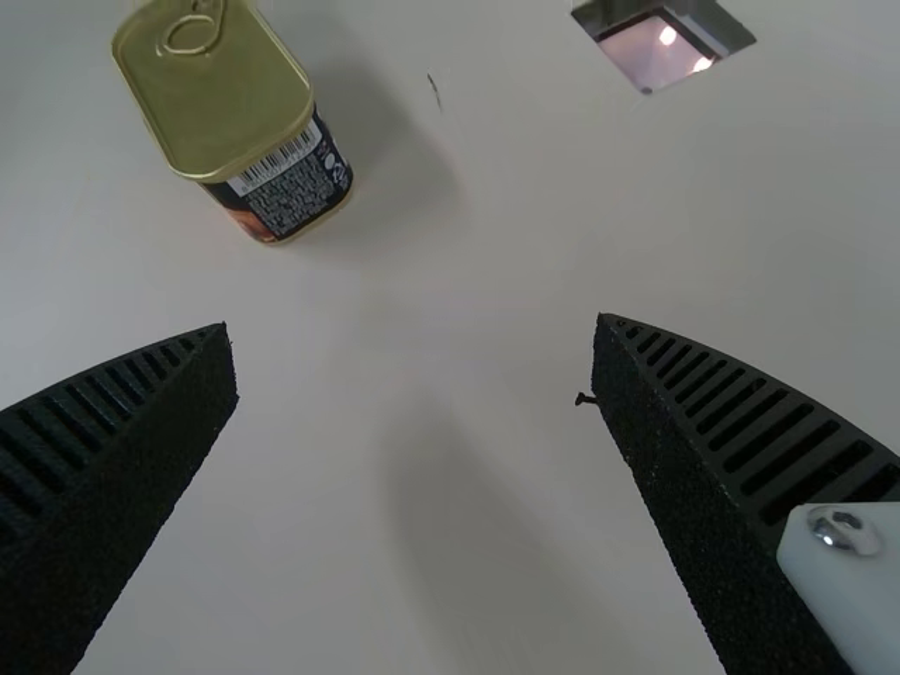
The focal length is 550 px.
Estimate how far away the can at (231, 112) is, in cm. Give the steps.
Physical size ≈ 5.7 cm
Edge pixels: (162, 152), (304, 72)
Size in pixels = √((304 − 162)² + (152 − 72)²) = 163 px
Distance from the camera = focal length × physical size / size in pixels = 550 × 5.7 / 163 = 19.2 cm
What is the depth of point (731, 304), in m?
0.184
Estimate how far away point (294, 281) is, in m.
0.221
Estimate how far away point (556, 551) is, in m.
0.166
